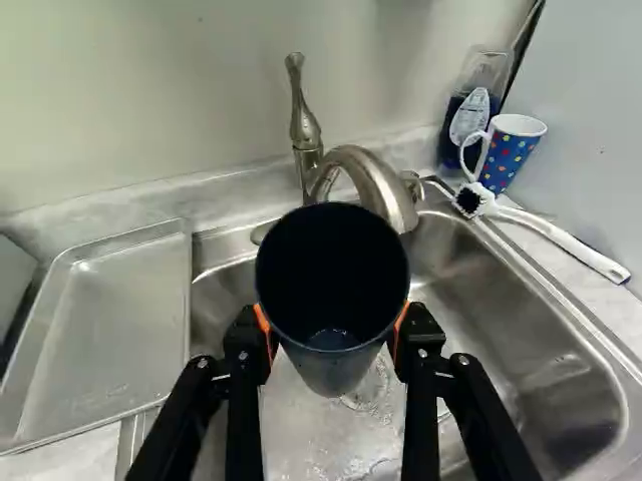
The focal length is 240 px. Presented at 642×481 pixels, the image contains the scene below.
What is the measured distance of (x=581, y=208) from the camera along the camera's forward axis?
39.5 centimetres

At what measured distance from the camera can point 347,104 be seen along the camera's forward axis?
44.4cm

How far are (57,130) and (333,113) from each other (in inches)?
16.53

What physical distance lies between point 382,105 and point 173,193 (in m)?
0.429

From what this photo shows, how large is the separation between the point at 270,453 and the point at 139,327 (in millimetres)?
312

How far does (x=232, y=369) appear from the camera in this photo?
0.379 feet

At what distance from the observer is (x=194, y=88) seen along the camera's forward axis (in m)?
0.352

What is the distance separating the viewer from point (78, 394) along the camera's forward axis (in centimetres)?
28.2

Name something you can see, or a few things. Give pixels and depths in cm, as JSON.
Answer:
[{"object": "bottle", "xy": [480, 81], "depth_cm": 42.6}, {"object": "curved tap", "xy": [376, 184], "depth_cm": 22.9}, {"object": "shallow metal tray", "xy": [115, 332], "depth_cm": 34.2}, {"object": "white brush", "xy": [562, 242], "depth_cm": 40.5}, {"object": "steel sink", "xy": [522, 362], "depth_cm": 41.3}, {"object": "upright blue spotty mug", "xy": [512, 150], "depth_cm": 41.4}]

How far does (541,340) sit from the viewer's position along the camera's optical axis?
372mm

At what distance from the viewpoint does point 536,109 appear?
0.424m

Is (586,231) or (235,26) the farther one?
(586,231)

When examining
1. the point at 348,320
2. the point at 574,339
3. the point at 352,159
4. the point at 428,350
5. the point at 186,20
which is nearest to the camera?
the point at 428,350

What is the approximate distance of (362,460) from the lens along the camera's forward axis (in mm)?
408

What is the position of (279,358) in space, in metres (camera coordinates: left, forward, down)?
(0.109, 0.517, 0.234)

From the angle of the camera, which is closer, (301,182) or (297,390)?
(301,182)

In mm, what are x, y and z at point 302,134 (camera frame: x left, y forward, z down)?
(40, 344, -166)

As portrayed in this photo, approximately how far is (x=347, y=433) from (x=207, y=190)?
1.704ft
